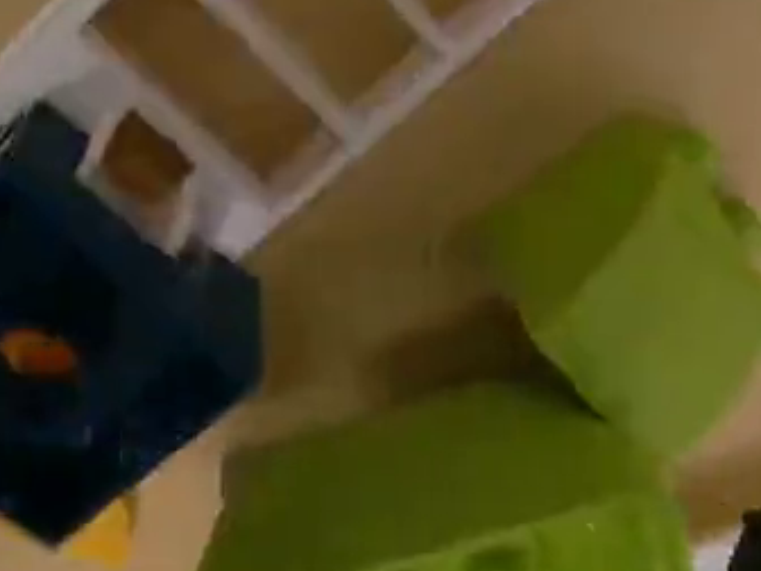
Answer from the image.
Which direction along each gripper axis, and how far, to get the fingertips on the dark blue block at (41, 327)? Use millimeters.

27 mm left, then 25 mm up, then 7 mm forward

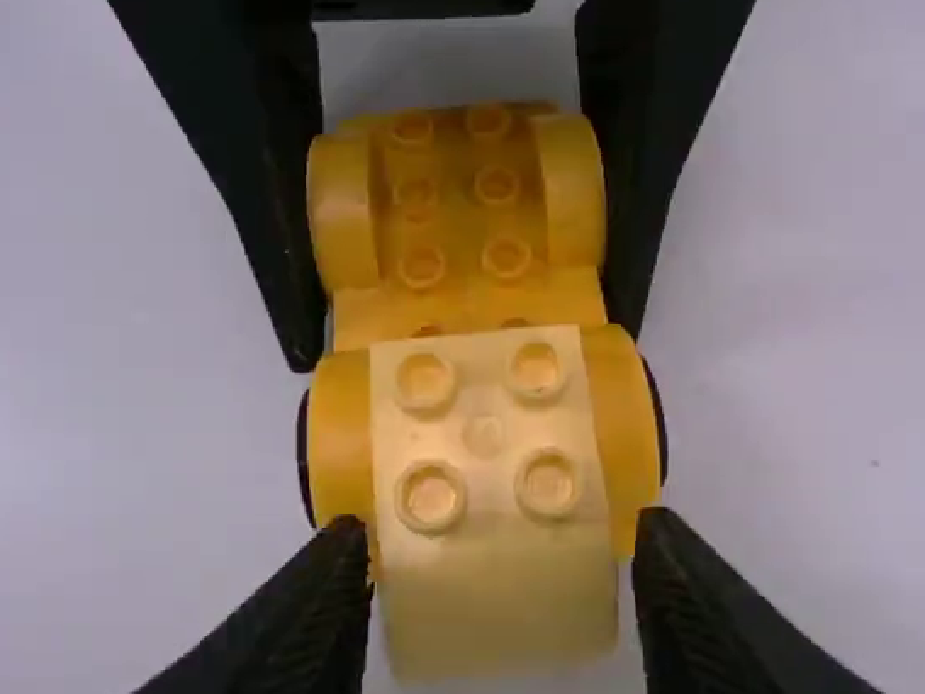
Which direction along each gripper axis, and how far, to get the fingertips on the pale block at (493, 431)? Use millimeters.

2 mm left, then 13 mm up, then 11 mm forward

